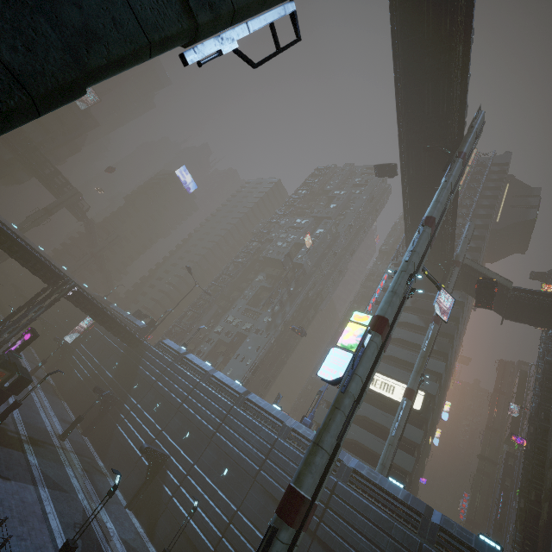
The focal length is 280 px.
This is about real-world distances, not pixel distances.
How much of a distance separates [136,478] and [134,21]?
35.1 meters

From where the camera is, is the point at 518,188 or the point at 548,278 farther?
the point at 518,188

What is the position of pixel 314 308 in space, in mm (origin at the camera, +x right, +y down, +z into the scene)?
(8631, 7273, 62062)

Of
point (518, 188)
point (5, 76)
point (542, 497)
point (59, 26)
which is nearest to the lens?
point (5, 76)

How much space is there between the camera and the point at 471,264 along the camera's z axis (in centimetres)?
3616

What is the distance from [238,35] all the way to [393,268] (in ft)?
160

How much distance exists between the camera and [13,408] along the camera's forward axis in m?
21.7

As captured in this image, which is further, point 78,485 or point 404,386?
point 404,386

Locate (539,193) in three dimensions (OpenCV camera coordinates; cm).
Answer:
(5164, -1614, 5409)

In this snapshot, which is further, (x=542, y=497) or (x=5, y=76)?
(x=542, y=497)

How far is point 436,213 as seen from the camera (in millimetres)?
19281

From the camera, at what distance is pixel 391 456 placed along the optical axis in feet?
76.9

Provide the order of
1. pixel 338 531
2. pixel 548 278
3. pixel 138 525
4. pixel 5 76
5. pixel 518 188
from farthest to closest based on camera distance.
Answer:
1. pixel 518 188
2. pixel 548 278
3. pixel 138 525
4. pixel 338 531
5. pixel 5 76

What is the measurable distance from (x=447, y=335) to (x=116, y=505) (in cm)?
4171

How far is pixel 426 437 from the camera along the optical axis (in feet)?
119

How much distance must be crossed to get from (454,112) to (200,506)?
135ft

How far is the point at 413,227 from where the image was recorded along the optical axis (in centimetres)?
3575

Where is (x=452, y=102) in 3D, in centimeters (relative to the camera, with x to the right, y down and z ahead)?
(1561, -1538, 2442)

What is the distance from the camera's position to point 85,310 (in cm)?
3472

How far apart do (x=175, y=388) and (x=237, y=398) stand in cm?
850

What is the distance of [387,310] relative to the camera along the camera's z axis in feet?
49.8

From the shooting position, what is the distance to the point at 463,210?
173 feet

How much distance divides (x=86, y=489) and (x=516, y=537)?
40382 millimetres
